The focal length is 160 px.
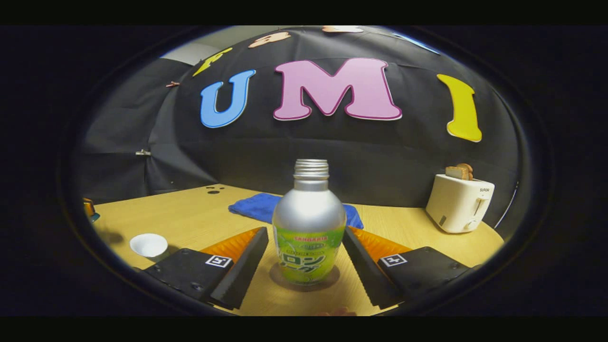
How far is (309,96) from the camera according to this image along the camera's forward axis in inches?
15.20

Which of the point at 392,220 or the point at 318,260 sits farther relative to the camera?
the point at 392,220

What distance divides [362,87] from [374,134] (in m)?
0.159

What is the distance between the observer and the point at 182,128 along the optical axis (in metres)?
0.561

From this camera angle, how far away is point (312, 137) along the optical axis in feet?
1.412

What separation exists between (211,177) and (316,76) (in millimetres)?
650

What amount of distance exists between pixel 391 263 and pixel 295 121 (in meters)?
0.442

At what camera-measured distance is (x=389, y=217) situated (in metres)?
0.365

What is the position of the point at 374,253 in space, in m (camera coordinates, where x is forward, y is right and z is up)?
(0.091, 0.053, -0.067)

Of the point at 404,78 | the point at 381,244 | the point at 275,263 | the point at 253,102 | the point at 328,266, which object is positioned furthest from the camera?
the point at 253,102

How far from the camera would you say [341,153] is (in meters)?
0.421

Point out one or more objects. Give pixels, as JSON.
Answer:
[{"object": "silver-and-green water bottle", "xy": [309, 223]}, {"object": "round coaster", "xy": [305, 288]}]

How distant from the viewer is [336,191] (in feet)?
1.551

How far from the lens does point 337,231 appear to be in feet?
0.400

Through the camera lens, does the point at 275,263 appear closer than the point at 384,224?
Yes

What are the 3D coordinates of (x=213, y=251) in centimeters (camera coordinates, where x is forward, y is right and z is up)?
(8.5, -6.9, -6.6)

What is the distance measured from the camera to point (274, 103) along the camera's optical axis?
1.392ft

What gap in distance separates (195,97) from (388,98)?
2.544ft
